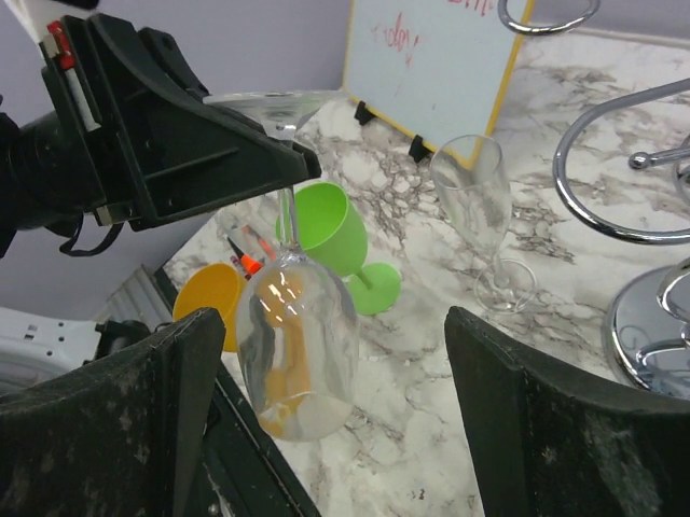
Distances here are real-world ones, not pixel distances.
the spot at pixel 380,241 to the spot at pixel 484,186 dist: 0.28 metres
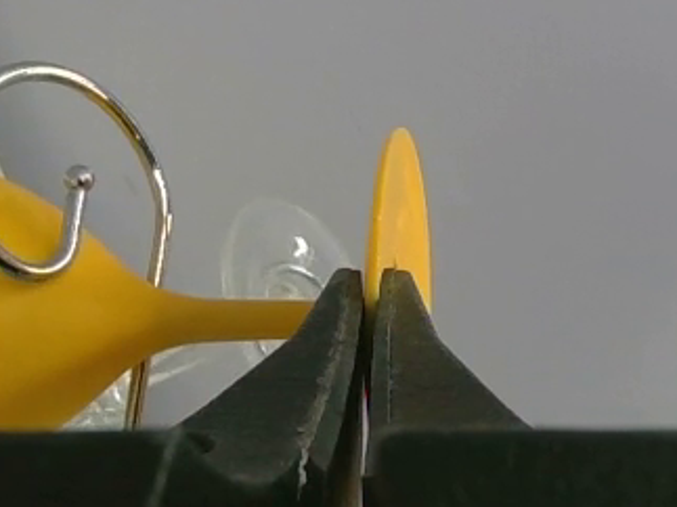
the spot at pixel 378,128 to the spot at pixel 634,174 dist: 0.19 metres
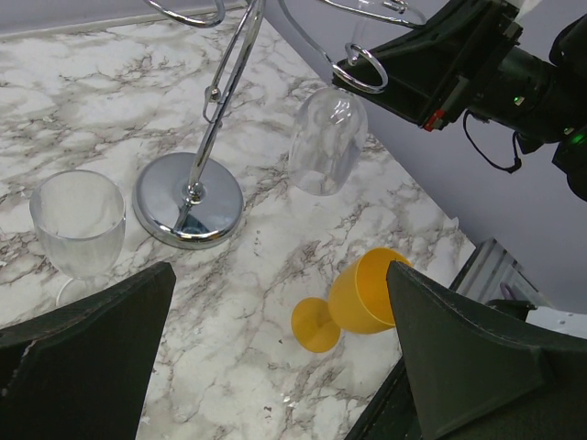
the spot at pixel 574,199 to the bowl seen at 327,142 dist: 0.54 metres
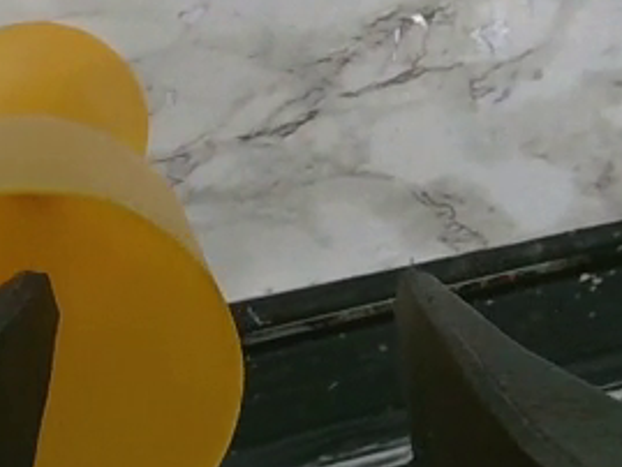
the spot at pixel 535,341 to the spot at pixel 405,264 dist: 0.08 metres
